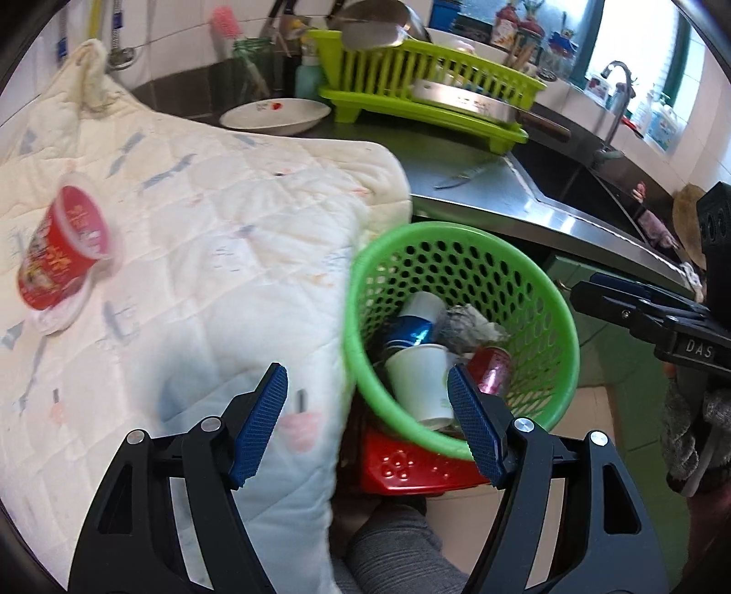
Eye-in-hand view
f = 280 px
What depth would a depth sensor at the camera report for pixel x=576, y=241? (Unit: centimetres) Round it.
Answer:
I'd estimate 34 cm.
Give the depth of pixel x=284, y=340 relative to the camera. (Unit: centimetres) Round it.
Answer:
Its depth is about 17 cm.
If you stretched a string from pixel x=197, y=158 straight to pixel x=576, y=241, how long would it be? (Unit: centimetres) Round it.
Answer:
Roughly 54 cm.
Would you say pixel x=595, y=188 is behind pixel x=361, y=432, depth-wise, from the camera's view?
Answer:
yes
